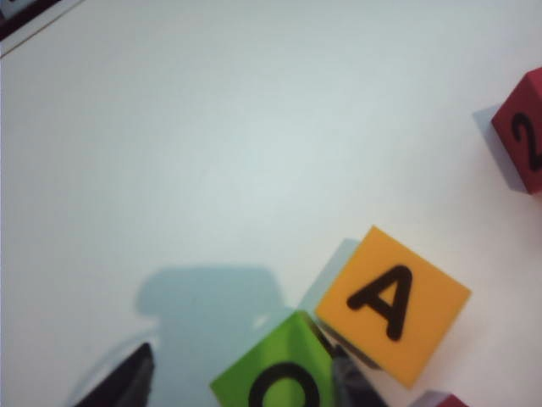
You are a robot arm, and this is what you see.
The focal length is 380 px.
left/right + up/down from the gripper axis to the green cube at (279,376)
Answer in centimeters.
It's 0.9 centimeters right and 6.9 centimeters down.
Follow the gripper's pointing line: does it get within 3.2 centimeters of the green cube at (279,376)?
nope
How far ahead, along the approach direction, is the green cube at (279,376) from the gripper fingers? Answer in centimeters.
About 4.7 centimeters, forward only.
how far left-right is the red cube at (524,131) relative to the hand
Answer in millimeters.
Probably 138 millimeters right.
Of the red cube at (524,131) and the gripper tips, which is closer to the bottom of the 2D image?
The gripper tips are nearer the bottom of the 2D image than the red cube at (524,131).
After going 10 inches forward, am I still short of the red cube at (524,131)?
nope
